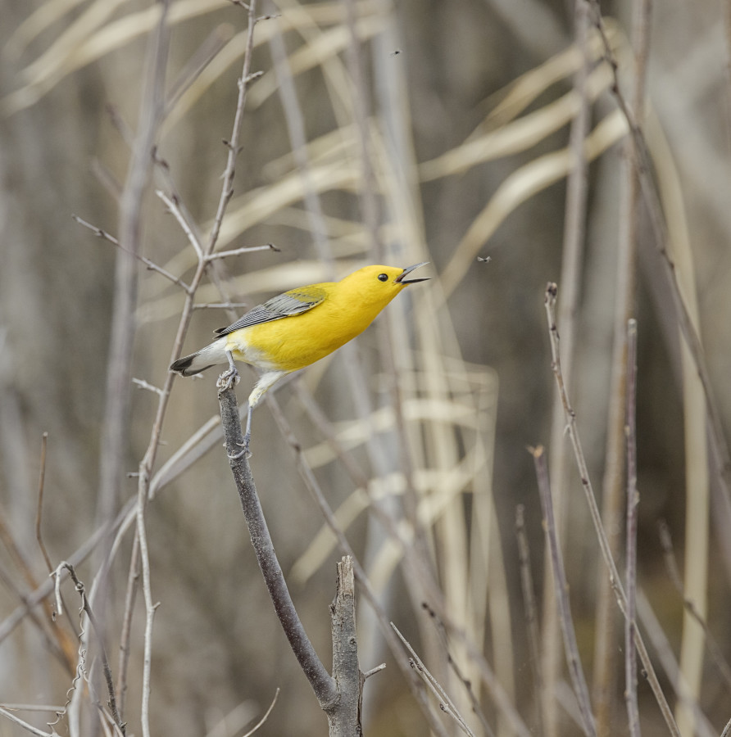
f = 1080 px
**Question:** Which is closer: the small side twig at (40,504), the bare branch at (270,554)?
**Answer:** The nearer one is the bare branch.

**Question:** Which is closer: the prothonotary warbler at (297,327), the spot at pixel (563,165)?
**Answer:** The nearer one is the prothonotary warbler at (297,327).

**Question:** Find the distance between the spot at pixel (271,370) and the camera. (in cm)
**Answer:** 56.6 centimeters from the camera.

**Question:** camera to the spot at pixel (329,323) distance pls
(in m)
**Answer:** The spot at pixel (329,323) sits about 0.530 meters away.

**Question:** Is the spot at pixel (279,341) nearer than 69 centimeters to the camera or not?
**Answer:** Yes.

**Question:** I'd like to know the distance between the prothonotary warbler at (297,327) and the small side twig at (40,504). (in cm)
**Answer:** It comes to 17.6 centimeters.

